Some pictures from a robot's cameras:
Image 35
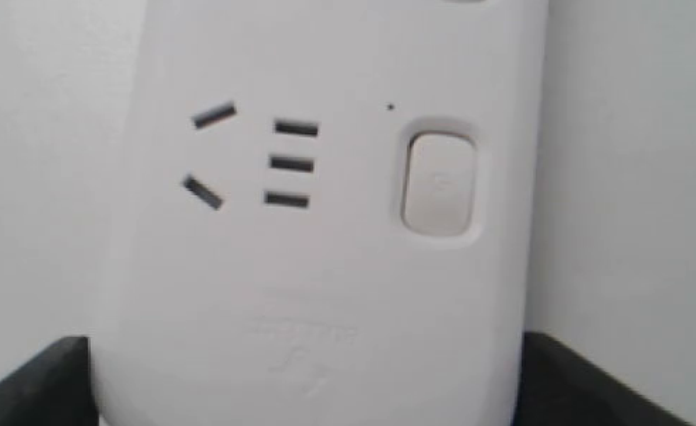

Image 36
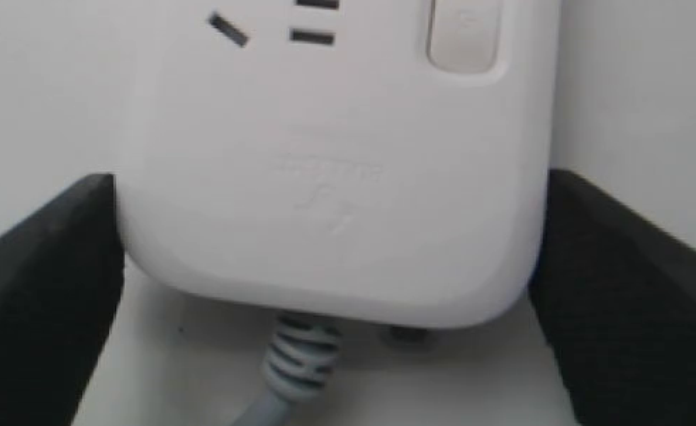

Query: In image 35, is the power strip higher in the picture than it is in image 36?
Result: no
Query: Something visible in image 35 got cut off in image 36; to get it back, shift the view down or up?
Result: up
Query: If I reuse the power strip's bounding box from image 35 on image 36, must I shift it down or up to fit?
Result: up
